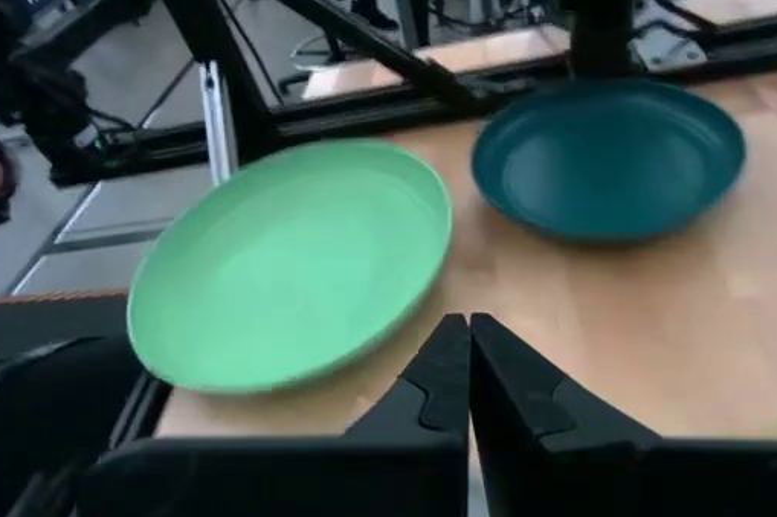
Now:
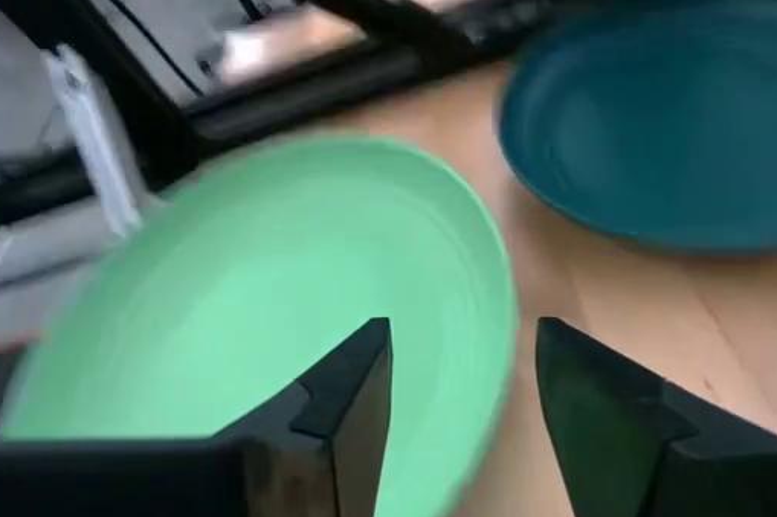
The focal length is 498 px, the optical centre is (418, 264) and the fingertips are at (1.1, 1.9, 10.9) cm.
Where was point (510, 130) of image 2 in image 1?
[478, 159]
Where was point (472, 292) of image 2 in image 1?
[431, 244]
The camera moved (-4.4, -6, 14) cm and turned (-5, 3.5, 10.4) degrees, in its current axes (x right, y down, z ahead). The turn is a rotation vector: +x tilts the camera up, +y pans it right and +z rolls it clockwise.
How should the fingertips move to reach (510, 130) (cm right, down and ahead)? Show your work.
In image 1: (478, 159)
Lens distortion: small
Corrected for the turn = (478, 159) rotated by (5, -3.5, -10.4) degrees = (424, 107)
Disparity in x = 424 - 510 = -86 px
Pixels from centre = 424 - 418 = 6 px
Depth = (focal length * move right - pixels from centre * move ahead) / disparity = (498 * (-4.4) - 6 * 14) / (-86) = (-2191.2 - 84) / (-86) = -2275.2 / (-86) = 26.5 cm
Right of the camera = (x - centre x) * depth / focal length = (510 - 418) * 26.5 / 498 = 4.9 cm
Down from the camera = (y - centre y) * depth / focal length = (130 - 264) * 26.5 / 498 = -7.1 cm
Offset = (right, down, depth) - fingertips = (4.9, -7.1, 26.5) - (1.1, 1.9, 10.9) = (3.8, -9.0, 15.6) cm
Between the fingers? no
